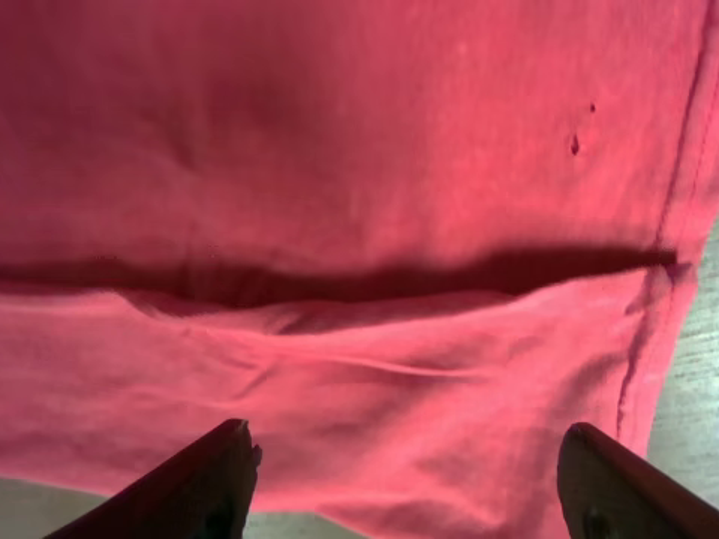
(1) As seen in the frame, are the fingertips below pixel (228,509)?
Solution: no
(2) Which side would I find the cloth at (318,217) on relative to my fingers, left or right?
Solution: left
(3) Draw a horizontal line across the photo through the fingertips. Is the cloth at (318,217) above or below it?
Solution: above
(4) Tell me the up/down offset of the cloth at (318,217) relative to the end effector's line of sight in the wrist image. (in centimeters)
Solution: up by 1.9 centimetres
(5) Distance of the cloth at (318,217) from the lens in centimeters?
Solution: 16.2 centimetres
